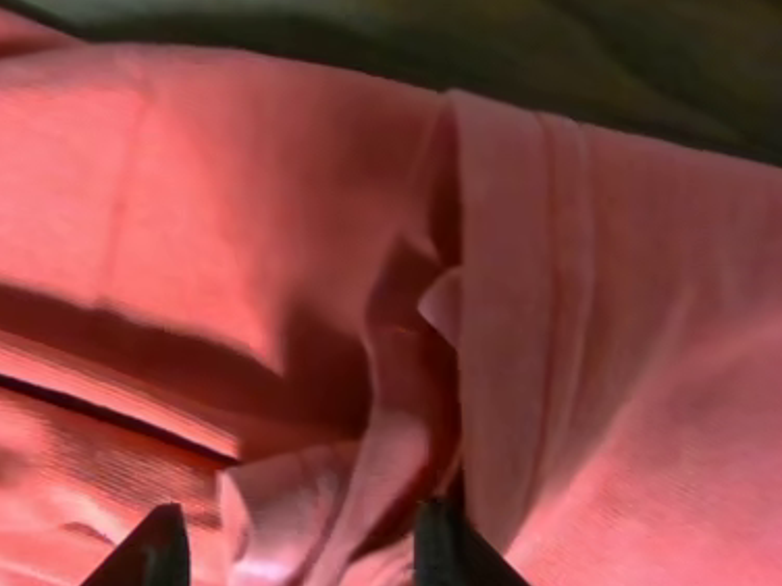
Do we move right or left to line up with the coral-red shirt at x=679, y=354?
Right
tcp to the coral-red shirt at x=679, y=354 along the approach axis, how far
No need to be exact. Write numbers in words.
Forty-two millimetres
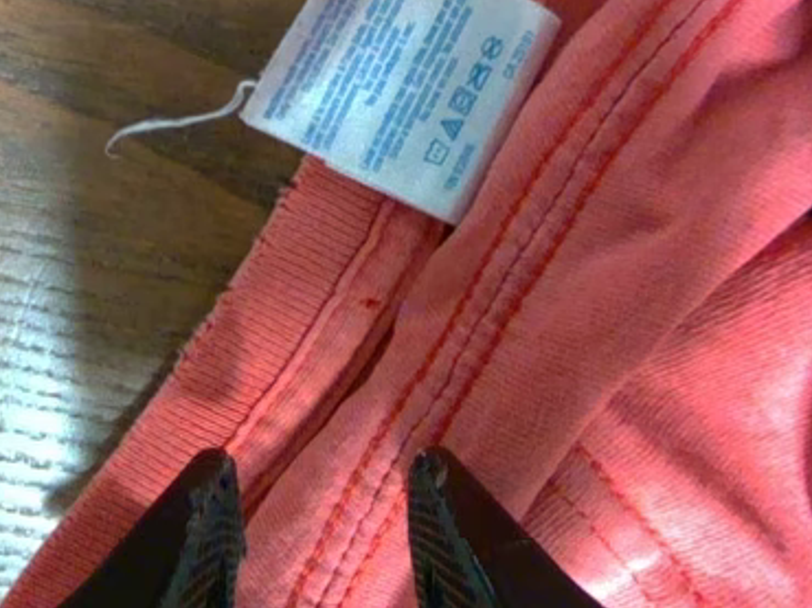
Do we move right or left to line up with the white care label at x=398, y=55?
Right
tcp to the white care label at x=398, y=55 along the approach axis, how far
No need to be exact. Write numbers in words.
Thirty-three millimetres
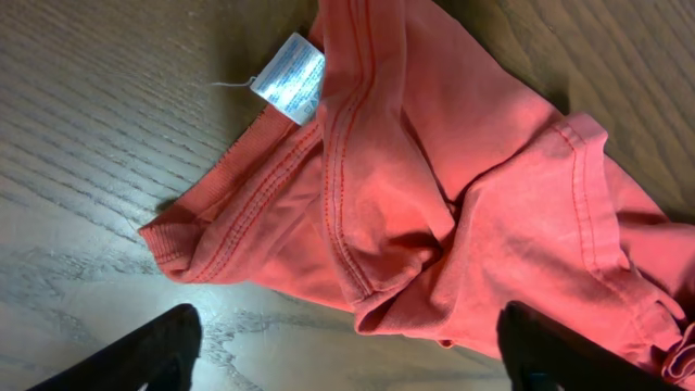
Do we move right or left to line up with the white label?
Left
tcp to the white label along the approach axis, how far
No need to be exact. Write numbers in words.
Ninety-two millimetres
